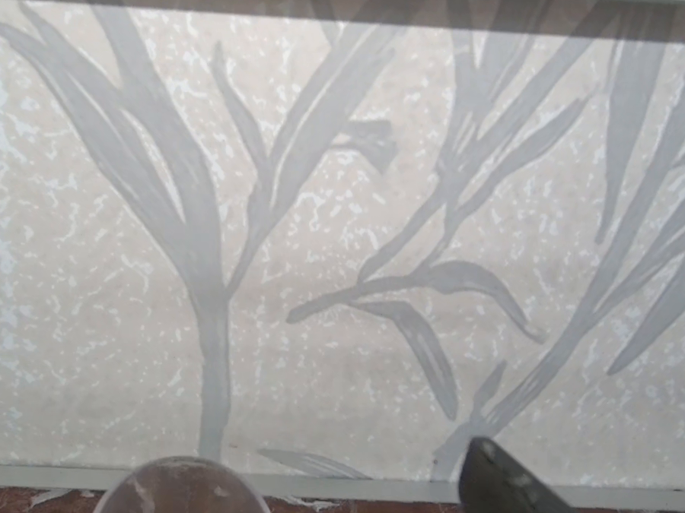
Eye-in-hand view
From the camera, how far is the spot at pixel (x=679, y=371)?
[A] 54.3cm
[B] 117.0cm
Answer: [A]
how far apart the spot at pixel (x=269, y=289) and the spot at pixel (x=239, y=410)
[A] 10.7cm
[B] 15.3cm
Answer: [A]
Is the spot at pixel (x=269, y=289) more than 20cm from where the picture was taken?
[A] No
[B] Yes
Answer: [B]
